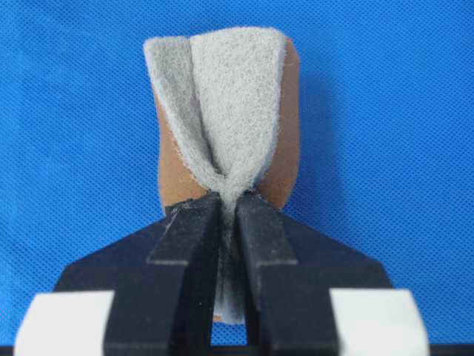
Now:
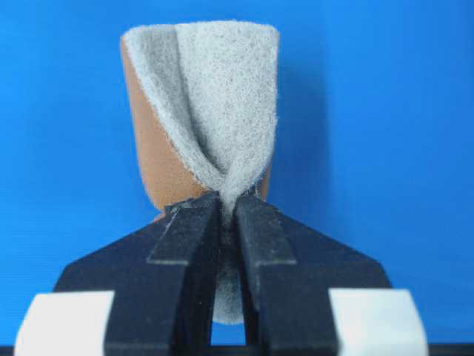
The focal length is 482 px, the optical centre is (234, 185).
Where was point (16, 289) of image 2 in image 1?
hidden
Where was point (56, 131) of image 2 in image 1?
hidden
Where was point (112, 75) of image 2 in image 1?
hidden
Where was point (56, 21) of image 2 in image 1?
hidden
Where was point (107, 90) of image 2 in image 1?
hidden
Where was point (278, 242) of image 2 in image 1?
on the gripper
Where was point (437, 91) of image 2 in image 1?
out of view
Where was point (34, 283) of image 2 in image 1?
hidden
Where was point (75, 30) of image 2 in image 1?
hidden
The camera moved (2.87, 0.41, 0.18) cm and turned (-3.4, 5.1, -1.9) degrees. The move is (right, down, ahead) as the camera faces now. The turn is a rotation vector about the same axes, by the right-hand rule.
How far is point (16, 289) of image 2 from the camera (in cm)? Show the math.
Match in image 1: hidden, so can't triangulate
Depth: about 17.8 cm
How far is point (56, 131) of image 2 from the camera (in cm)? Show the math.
Match in image 1: hidden, so can't triangulate
Depth: about 18.8 cm
